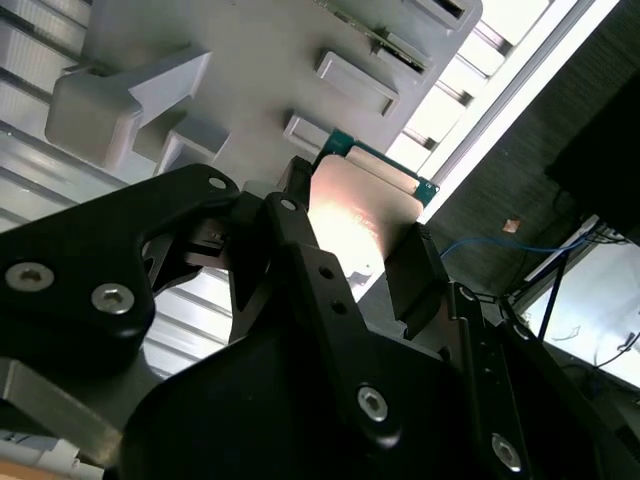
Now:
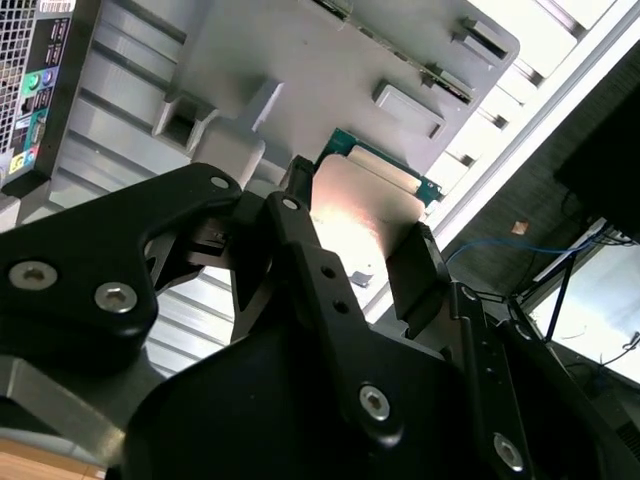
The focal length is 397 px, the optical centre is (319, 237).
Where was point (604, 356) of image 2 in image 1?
[598, 358]
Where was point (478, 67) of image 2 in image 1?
[434, 31]
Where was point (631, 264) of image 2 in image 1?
[625, 263]
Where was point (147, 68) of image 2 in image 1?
[54, 34]
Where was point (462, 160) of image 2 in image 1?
[424, 143]
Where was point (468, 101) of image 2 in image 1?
[421, 70]
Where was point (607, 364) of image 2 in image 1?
[602, 366]
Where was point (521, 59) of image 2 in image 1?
[485, 23]
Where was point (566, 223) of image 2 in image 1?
[559, 221]
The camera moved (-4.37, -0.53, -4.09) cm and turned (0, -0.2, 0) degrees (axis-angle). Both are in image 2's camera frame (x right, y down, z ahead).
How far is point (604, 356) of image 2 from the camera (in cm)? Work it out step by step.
Match in image 1: (598, 358)
Lens distortion: small
Without the rotation = (598, 358) rotated by (0, 0.2, 0) degrees = (600, 358)
Disparity in x = 600 - 604 = -4 px, too small to triangulate
Estimated depth ~ 148.4 cm
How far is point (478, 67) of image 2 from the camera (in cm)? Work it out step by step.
Match in image 1: (434, 31)
Lens distortion: small
Without the rotation = (434, 31) rotated by (0, 0.2, 0) degrees = (436, 31)
Disparity in x = 436 - 478 = -42 px
Pixels from centre = 436 - 319 = 117 px
Depth = (focal length * move right - pixels from centre * move ahead) / disparity = (397 * (-4.37) - 117 * (-4.09)) / (-42) = (-1734.89 - (-478.53)) / (-42) = -1256.36 / (-42) = 29.9 cm
